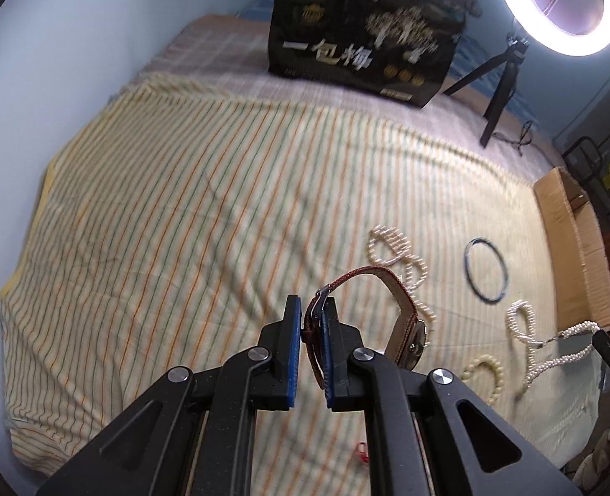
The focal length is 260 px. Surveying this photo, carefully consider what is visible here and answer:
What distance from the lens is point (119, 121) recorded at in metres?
0.215

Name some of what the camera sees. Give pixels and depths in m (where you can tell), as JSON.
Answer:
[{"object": "watch", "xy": [407, 317], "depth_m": 0.123}, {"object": "cardboard box", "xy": [575, 246]}, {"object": "cream bead bracelet", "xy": [487, 373]}, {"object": "striped cloth", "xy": [182, 208], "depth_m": 0.195}, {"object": "dark bangle", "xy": [486, 271]}, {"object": "smaller pearl strand", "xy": [396, 249]}]

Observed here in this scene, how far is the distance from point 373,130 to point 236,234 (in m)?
0.194

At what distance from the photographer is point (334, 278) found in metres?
0.198

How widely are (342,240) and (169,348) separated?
0.159m

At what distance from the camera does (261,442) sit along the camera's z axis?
5.79 inches

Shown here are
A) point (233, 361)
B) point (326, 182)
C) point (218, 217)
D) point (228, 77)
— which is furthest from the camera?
point (228, 77)

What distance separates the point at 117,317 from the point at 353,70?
0.369 meters

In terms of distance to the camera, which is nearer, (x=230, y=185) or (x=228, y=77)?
(x=230, y=185)

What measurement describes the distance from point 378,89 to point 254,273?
0.290m

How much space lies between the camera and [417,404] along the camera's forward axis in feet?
0.211

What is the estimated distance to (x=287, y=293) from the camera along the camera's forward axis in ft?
0.614

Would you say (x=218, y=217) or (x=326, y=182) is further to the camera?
(x=326, y=182)

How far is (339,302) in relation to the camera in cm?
19.2

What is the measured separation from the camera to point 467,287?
0.214m

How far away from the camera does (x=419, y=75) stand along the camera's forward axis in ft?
0.872

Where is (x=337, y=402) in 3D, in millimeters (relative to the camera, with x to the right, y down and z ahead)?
(10, 47, 68)

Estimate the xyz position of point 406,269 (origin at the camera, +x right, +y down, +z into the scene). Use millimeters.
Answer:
(88, 19, 212)
